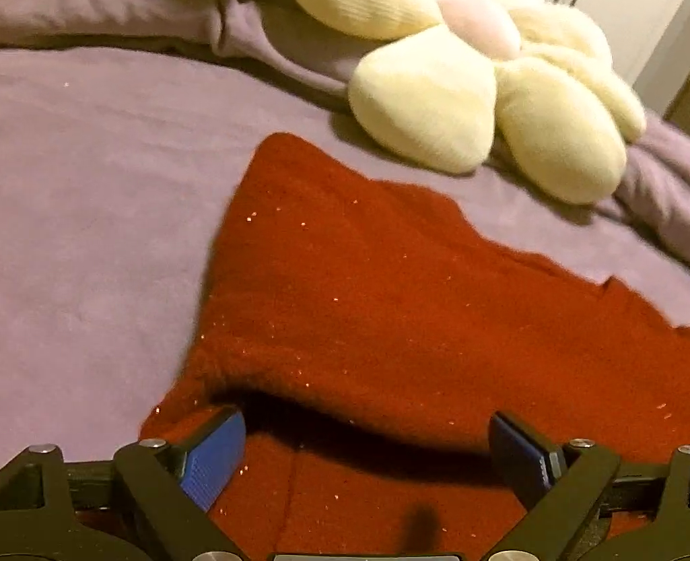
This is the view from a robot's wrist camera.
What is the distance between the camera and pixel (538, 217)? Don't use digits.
Forty-nine centimetres
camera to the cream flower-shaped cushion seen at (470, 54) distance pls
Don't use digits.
Fifty-two centimetres
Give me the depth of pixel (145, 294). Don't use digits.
Twenty-three centimetres
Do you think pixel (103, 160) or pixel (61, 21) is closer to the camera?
Pixel (103, 160)
